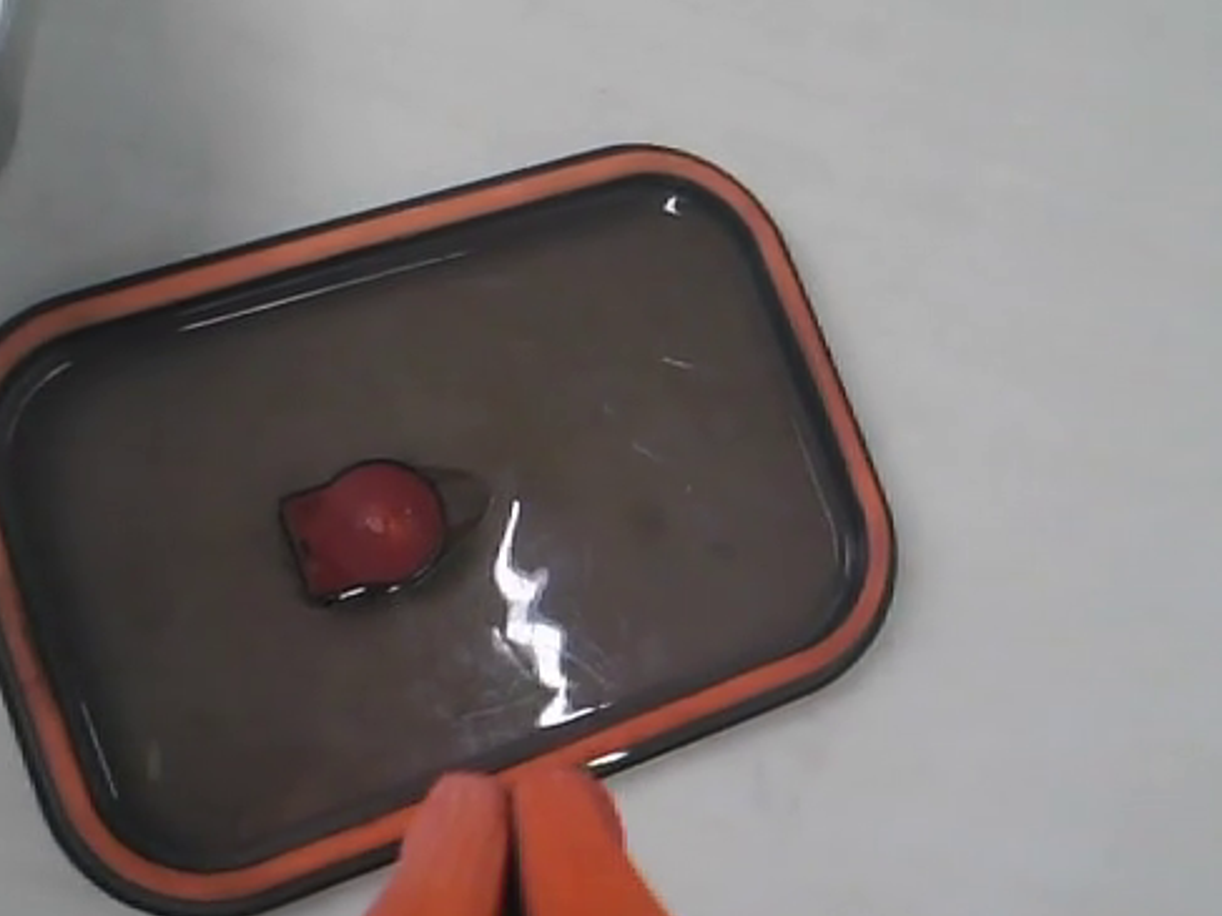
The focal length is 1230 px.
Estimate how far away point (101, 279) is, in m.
0.311
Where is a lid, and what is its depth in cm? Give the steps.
Location: (485, 475)
Endpoints: (316, 229), (504, 766)
Apparent size = sqrt((504 - 316)**2 + (766 - 229)**2) = 569 px
Actual size ~ 14.3 cm
Depth = focal length * actual size / apparent size = 1230 * 14.3 / 569 = 30.9 cm
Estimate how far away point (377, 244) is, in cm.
31.7
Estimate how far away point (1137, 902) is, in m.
0.336
